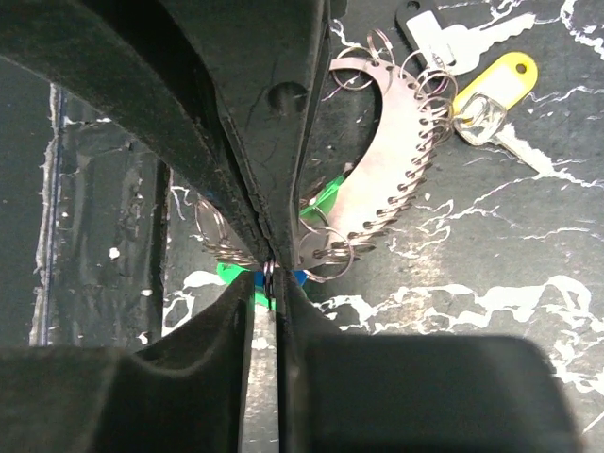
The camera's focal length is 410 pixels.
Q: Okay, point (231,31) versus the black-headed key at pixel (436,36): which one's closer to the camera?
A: point (231,31)
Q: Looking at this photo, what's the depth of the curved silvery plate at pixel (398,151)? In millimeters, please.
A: 203 millimetres
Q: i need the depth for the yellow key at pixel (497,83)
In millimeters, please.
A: 208 millimetres
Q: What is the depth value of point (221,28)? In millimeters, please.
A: 62 millimetres
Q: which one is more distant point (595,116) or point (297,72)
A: point (595,116)
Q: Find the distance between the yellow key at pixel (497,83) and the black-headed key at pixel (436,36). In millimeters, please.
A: 39 millimetres
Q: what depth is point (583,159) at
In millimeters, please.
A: 205 millimetres
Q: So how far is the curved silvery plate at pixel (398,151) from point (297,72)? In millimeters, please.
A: 138 millimetres
